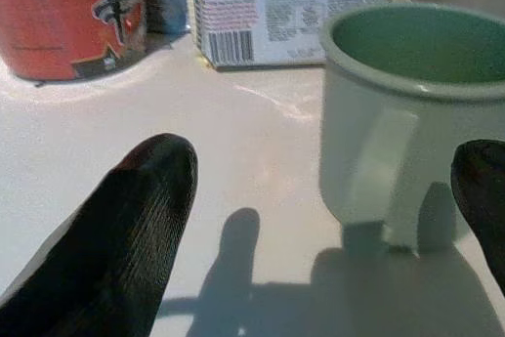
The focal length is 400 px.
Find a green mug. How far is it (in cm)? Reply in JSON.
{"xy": [427, 103], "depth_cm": 11.3}
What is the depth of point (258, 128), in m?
0.235
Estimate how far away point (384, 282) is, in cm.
14.8
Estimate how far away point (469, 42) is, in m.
0.163
